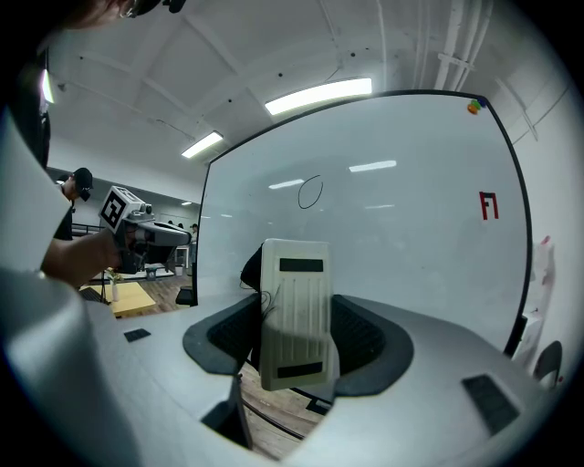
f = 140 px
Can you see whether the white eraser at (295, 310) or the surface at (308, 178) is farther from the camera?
surface at (308, 178)

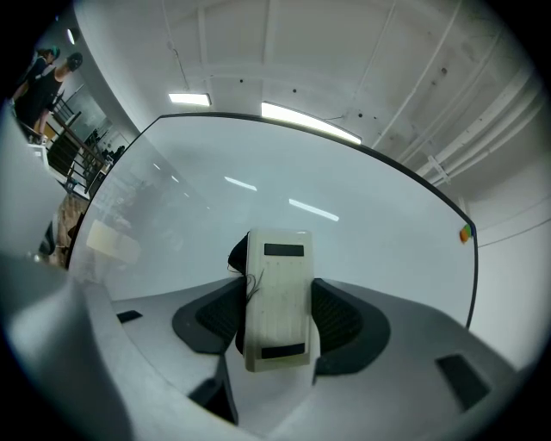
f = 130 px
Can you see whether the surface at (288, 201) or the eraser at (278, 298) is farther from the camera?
surface at (288, 201)

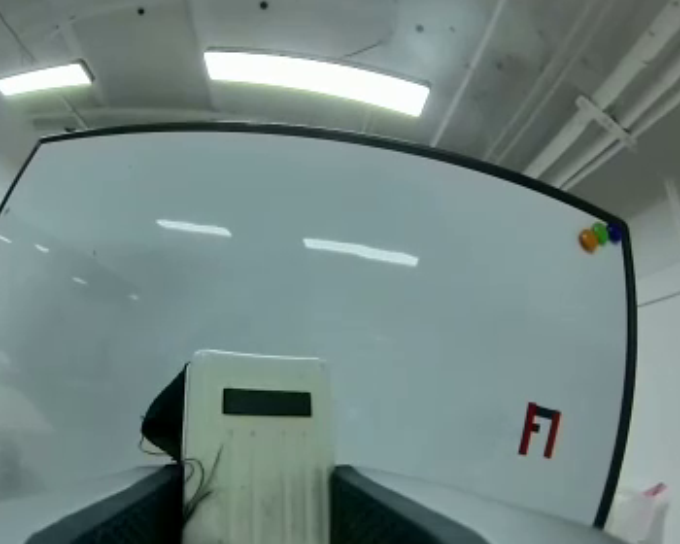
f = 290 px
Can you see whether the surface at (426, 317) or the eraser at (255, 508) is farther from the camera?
surface at (426, 317)

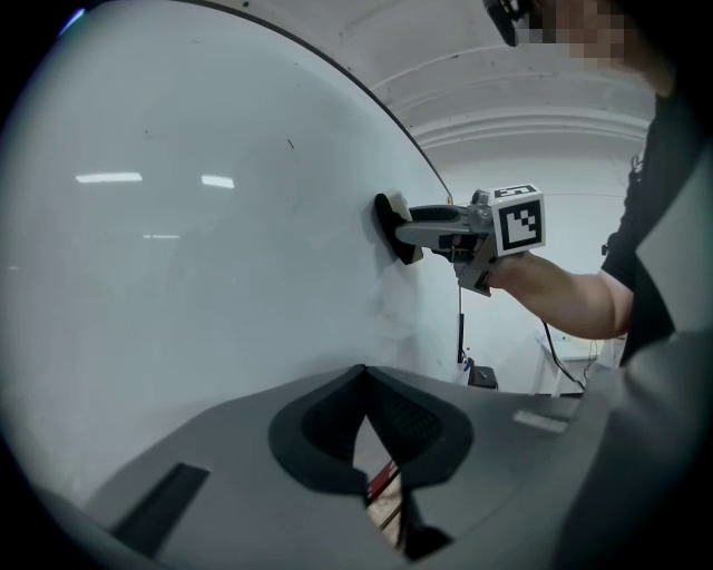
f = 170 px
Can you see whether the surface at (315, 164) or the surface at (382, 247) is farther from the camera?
surface at (382, 247)

